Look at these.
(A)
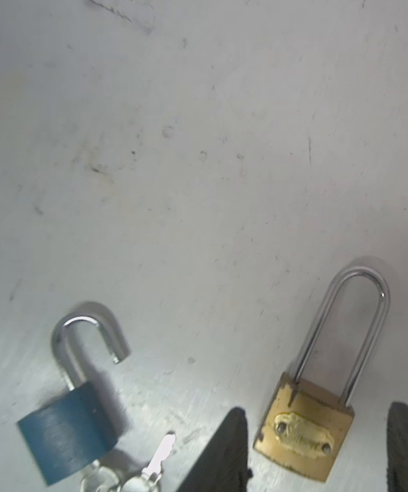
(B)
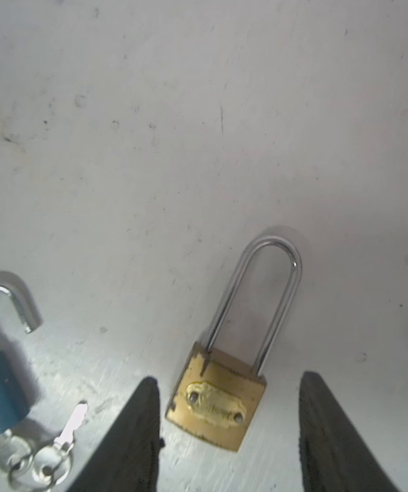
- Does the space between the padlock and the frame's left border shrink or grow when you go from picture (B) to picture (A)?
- grow
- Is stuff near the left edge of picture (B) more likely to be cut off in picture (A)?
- no
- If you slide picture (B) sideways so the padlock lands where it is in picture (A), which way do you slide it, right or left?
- right
